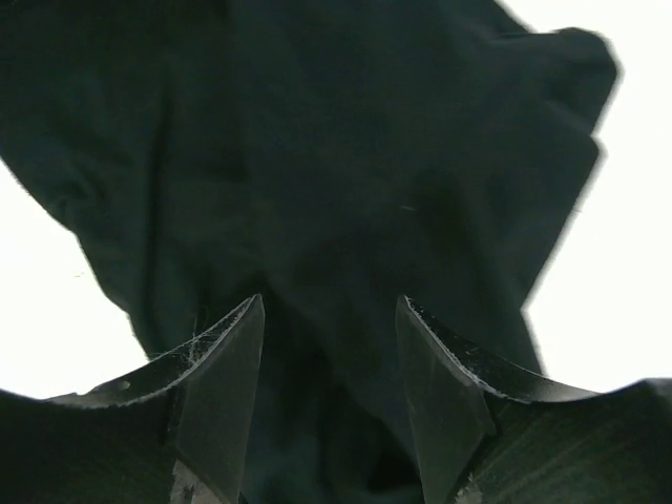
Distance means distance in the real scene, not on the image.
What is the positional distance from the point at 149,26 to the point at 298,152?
100mm

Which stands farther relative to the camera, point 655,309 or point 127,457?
point 655,309

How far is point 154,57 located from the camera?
206mm

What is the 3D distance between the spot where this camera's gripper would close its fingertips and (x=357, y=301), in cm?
6.1

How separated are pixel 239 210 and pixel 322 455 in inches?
5.32

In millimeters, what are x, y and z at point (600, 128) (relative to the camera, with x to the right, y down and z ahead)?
(188, -88, 288)

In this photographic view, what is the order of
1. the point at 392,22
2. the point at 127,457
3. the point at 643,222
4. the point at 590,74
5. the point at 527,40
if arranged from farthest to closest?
the point at 643,222, the point at 590,74, the point at 527,40, the point at 392,22, the point at 127,457

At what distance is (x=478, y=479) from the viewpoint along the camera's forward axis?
69 mm

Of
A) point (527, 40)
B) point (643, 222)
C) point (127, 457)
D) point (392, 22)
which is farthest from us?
point (643, 222)

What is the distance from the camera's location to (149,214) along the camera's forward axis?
20.6cm

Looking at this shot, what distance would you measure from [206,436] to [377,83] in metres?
0.169

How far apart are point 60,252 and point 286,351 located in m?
0.127

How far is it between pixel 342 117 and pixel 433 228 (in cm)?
7.0

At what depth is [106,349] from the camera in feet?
0.719

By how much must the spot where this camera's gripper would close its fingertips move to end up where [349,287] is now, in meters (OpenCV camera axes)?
(0.009, -0.003, 0.059)

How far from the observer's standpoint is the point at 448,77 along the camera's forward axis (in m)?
0.194

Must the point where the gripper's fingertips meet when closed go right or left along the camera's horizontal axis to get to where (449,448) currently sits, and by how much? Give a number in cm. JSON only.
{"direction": "right", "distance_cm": 2.6}

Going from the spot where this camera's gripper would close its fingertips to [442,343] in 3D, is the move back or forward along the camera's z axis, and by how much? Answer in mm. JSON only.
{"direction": "back", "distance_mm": 48}

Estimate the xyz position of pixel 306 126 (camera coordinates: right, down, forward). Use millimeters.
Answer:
(-14, -61, 198)

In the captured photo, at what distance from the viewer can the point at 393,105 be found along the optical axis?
19.5 cm

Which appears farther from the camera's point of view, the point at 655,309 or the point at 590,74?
the point at 655,309

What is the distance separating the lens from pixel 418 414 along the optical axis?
11.5 cm

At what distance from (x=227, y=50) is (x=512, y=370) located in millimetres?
204

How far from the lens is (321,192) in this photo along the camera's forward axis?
0.204 m

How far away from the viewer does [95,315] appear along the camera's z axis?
0.710 feet

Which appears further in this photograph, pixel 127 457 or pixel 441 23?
pixel 441 23

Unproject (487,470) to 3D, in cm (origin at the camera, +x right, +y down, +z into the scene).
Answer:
(2.4, 3.5, 6.4)
